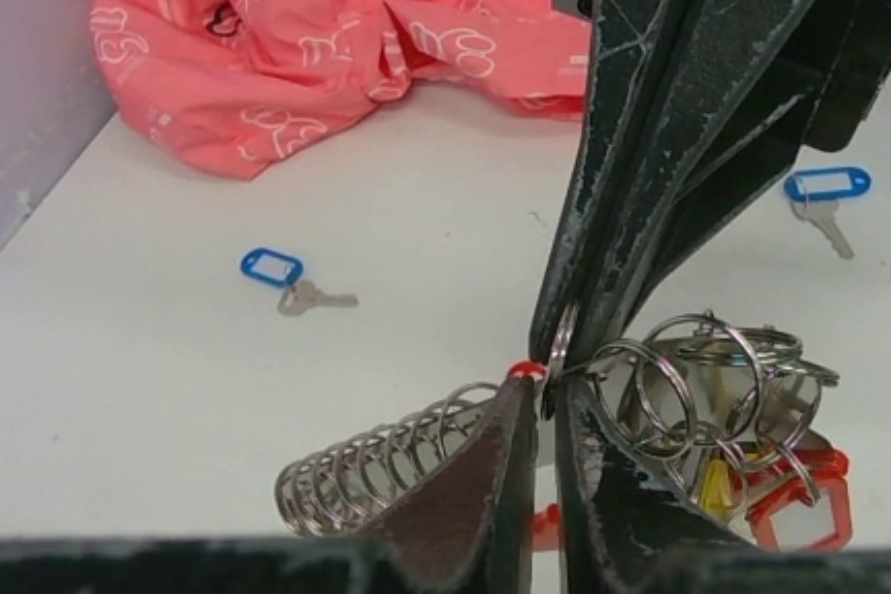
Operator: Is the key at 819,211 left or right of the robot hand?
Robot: Right, as far as I can tell.
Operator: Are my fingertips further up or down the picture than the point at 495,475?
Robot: In the picture, the fingertips appear further up.
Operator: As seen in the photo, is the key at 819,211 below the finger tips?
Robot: No.
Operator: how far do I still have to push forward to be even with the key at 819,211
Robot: The key at 819,211: 0.246 m.
